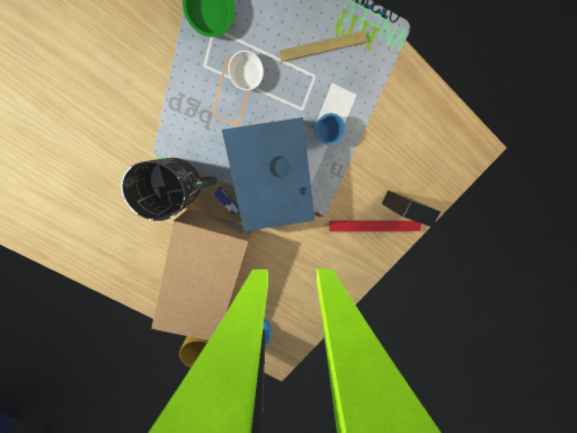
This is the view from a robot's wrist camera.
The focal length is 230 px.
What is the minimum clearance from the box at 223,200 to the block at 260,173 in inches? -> 0.3 inches
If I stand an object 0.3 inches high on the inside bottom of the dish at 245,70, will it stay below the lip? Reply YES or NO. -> YES
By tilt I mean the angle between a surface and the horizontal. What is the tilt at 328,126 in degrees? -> 2 degrees
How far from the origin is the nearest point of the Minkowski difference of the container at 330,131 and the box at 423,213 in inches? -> 5.4 inches
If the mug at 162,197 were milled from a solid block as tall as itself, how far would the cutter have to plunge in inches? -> 3.0 inches
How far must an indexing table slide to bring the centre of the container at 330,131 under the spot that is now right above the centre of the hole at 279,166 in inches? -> 3.9 inches
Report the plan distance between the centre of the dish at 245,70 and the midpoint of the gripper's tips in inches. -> 6.6 inches
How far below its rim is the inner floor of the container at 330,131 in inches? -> 0.9 inches
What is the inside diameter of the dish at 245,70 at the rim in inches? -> 1.9 inches
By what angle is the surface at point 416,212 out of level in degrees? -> 0 degrees
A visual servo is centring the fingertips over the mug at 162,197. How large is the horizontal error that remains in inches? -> 7.1 inches
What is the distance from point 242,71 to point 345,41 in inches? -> 6.4 inches
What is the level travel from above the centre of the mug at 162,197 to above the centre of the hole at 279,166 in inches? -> 7.2 inches
